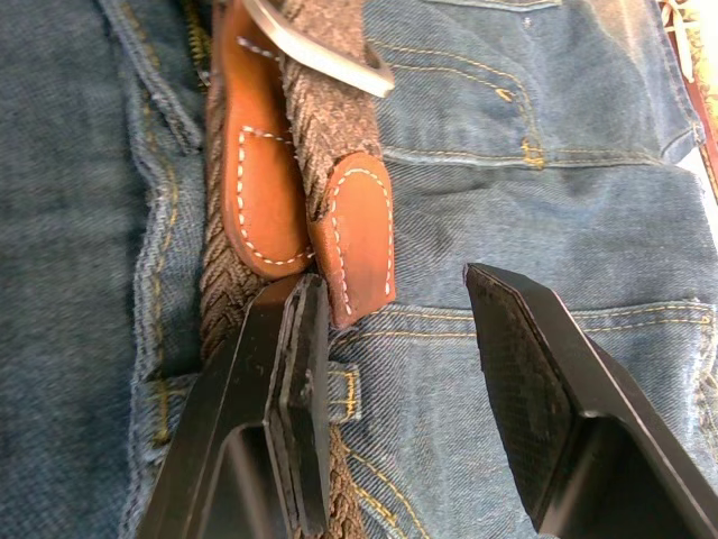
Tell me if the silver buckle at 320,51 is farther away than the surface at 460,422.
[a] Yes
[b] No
b
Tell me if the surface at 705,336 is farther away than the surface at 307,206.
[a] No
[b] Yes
b
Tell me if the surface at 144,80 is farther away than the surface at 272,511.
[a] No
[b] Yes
b
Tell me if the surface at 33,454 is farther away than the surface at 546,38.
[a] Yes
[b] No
b
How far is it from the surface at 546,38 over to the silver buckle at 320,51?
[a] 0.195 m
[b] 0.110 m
a
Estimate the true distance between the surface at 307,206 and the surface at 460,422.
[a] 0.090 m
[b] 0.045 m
a
